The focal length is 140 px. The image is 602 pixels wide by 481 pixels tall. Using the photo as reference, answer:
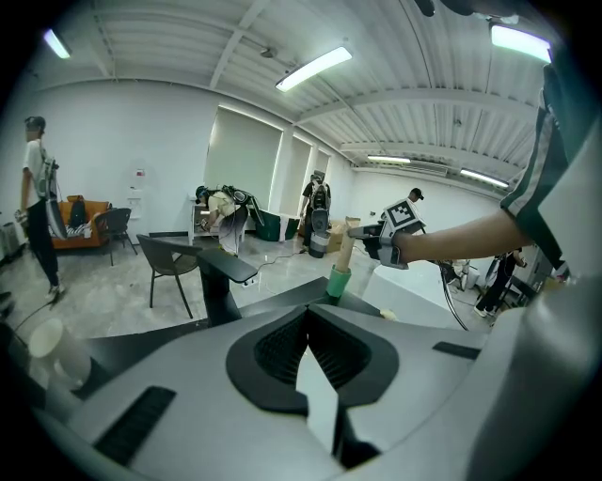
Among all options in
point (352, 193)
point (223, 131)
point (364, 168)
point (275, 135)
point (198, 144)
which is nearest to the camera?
point (198, 144)

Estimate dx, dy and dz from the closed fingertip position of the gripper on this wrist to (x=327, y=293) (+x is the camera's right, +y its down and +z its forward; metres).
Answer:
(0.075, 0.134, 0.343)

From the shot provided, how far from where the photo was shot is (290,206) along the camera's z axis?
3821mm

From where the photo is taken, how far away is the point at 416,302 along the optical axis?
0.907 metres

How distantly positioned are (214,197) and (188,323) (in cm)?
180.9

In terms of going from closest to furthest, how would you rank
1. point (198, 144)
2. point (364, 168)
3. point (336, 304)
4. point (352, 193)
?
point (336, 304) → point (198, 144) → point (364, 168) → point (352, 193)

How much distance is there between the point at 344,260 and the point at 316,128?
3918mm

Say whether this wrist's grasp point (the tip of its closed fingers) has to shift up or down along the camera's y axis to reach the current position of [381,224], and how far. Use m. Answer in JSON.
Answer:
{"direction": "up", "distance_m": 0.086}

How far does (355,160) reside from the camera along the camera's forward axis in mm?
4397

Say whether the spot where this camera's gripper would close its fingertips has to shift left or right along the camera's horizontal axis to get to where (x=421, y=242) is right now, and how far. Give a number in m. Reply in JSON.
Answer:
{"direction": "right", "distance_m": 0.256}

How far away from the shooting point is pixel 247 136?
2477 mm

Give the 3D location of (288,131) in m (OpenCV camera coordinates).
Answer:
(-0.356, -2.578, 2.929)

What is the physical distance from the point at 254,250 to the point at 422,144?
4.216 meters

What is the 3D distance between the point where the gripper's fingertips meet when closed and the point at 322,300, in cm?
34.2

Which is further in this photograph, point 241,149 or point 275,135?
point 275,135

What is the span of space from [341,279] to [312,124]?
3.898 metres

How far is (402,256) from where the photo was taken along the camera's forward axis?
299mm

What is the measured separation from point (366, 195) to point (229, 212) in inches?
175.96

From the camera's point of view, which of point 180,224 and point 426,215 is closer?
point 180,224

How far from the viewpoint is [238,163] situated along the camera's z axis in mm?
2585

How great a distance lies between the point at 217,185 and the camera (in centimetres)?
237.5

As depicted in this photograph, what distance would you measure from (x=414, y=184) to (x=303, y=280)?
4343 mm

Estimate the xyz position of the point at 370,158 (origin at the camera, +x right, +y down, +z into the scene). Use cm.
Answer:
(185.1, -220.8, 340.8)

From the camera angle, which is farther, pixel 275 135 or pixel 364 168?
pixel 364 168

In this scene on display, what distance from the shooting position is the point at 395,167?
3683 millimetres

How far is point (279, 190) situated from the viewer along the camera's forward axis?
341.3 centimetres

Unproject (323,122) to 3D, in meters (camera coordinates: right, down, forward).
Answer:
(0.473, -2.737, 2.795)
